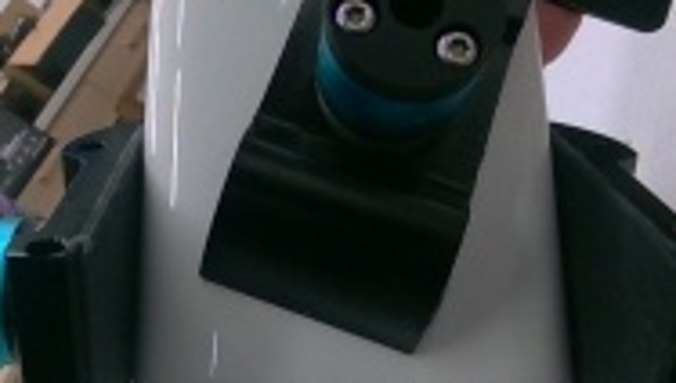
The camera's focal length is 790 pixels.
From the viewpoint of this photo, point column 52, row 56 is 289.2 cm away.
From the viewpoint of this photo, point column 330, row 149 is 7.5 cm away.
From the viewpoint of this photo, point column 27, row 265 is 7.0 cm away.
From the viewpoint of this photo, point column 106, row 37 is 277.7 cm away.
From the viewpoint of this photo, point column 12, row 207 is 158.3 cm away.
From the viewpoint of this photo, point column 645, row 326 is 7.8 cm away.
